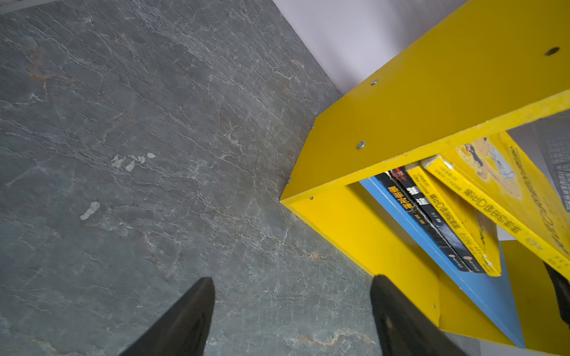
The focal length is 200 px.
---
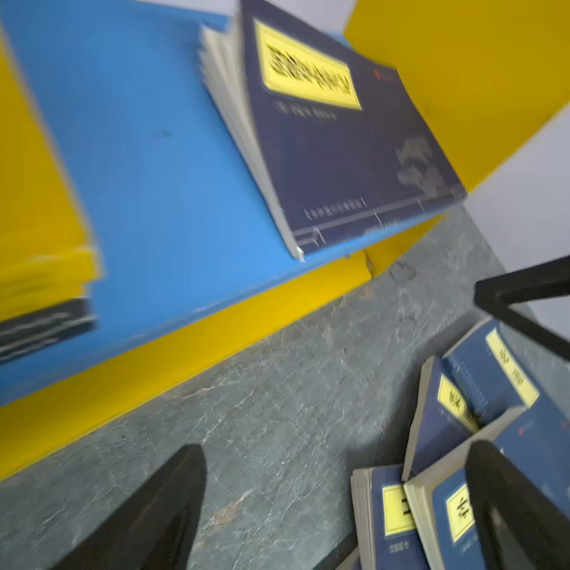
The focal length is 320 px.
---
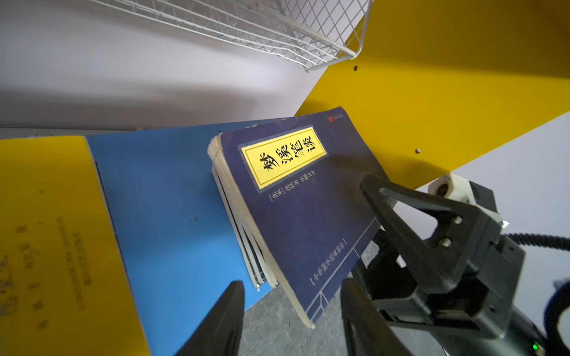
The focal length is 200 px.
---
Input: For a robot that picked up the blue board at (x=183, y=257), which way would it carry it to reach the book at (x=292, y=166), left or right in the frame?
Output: Right.
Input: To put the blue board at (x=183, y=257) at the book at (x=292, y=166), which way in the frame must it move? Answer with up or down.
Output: Up.
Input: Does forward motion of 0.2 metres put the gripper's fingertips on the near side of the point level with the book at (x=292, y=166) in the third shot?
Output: Nope.
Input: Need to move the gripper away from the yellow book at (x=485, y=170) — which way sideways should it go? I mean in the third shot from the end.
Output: Left.
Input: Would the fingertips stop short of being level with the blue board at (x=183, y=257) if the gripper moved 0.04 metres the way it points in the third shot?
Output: Yep.
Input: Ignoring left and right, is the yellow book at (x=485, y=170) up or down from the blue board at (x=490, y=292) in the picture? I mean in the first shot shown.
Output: Up.
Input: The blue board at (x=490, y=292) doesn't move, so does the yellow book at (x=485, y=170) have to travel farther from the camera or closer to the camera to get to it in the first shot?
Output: Farther.
